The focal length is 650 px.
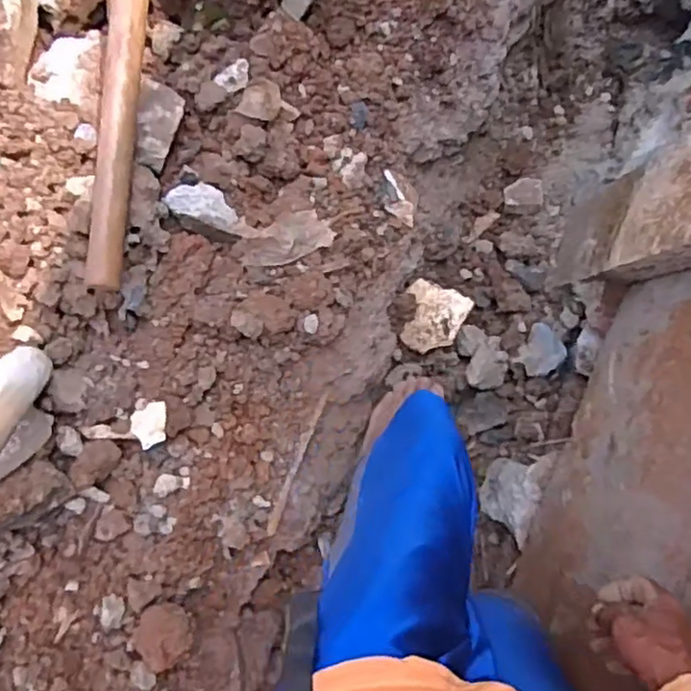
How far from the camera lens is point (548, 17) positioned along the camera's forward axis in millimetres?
1341

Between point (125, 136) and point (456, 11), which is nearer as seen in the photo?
point (125, 136)

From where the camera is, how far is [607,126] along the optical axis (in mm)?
1371

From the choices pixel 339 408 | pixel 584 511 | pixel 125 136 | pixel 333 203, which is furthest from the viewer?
pixel 339 408

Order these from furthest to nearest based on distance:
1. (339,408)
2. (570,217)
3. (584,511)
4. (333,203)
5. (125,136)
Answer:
1. (570,217)
2. (339,408)
3. (333,203)
4. (584,511)
5. (125,136)

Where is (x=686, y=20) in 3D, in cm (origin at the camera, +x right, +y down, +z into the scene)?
(66.3, -63.2, 126.3)

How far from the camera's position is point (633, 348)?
95.1cm

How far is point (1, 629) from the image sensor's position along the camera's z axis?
2.831 ft

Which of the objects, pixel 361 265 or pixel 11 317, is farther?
pixel 361 265

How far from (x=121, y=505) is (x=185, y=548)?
0.396ft

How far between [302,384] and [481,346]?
1.175 feet

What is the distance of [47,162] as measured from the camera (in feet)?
2.572

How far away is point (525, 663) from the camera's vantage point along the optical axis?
0.698m

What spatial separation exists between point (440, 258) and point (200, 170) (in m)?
0.478

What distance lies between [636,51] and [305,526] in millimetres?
1173

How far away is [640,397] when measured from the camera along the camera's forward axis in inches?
34.66

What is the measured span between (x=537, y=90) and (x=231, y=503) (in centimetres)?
105.7

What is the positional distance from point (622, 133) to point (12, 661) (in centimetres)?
137.0

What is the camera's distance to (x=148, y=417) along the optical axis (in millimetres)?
911

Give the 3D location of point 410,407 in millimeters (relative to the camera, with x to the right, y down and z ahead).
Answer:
(75, 71, 760)

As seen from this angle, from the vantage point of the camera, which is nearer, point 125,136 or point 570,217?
point 125,136

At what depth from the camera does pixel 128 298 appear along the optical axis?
838 millimetres

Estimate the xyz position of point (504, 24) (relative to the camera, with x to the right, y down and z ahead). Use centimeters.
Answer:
(28.1, -56.9, 114.6)
